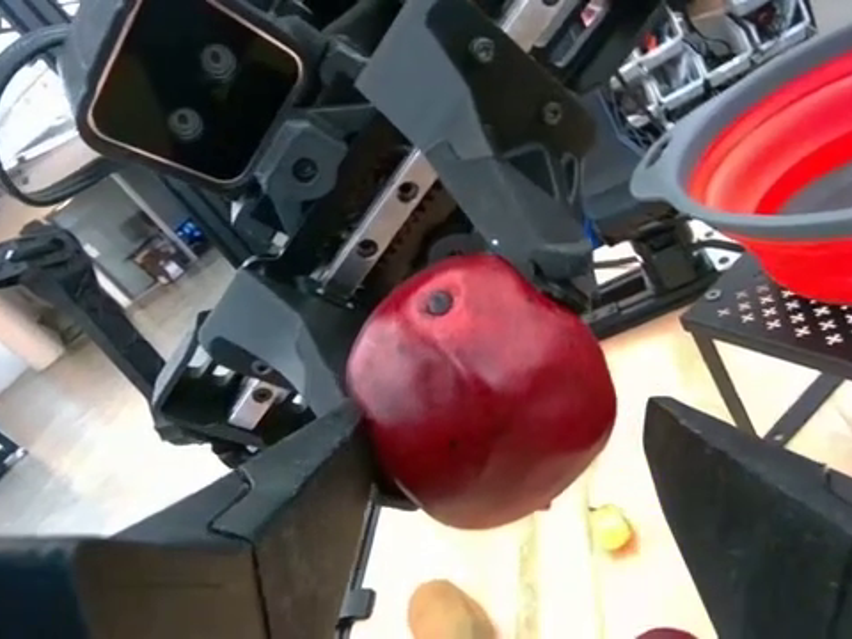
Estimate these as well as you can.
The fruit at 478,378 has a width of 4.5 centimetres.
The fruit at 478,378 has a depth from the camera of 9.0 centimetres.
